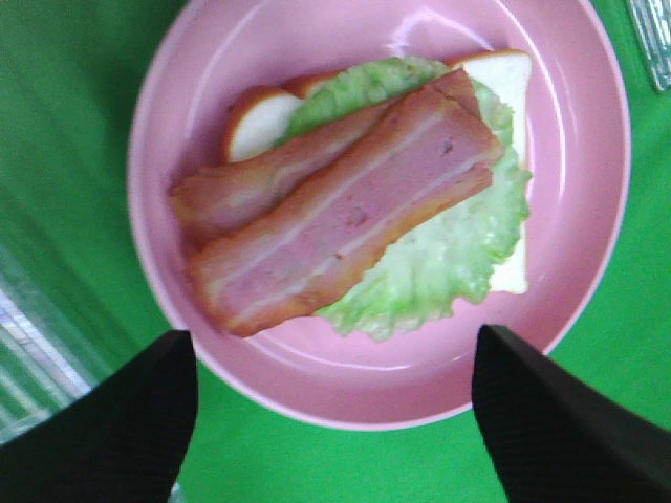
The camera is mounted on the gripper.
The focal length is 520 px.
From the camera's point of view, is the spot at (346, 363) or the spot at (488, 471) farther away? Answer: spot at (488, 471)
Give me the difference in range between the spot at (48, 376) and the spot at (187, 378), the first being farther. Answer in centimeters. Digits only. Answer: 10
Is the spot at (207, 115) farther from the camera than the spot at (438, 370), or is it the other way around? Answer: spot at (438, 370)
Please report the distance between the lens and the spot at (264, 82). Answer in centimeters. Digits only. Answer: 20
